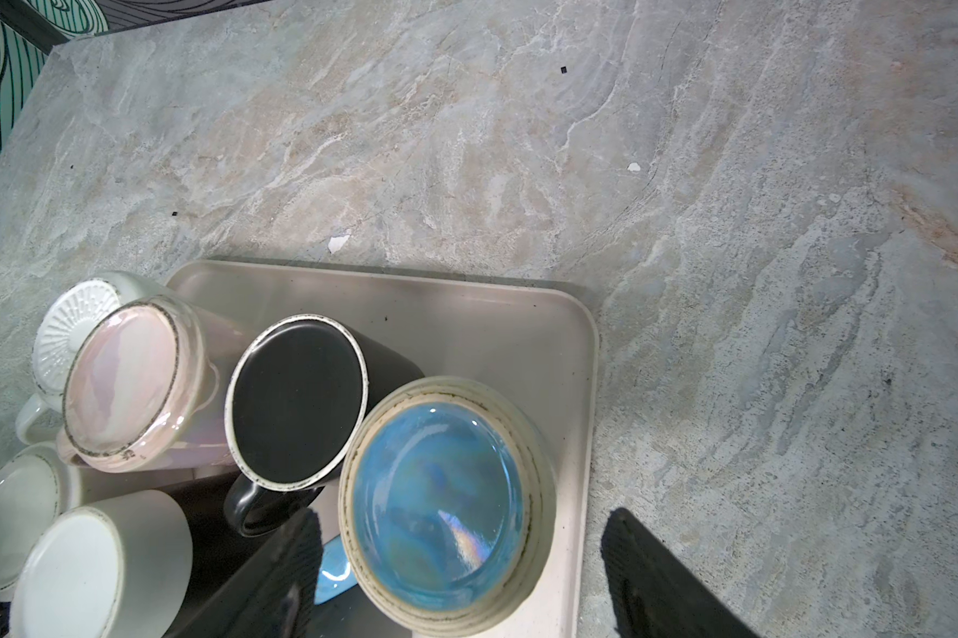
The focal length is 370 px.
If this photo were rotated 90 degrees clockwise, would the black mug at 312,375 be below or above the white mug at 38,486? below
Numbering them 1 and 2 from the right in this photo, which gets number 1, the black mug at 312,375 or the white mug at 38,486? the black mug
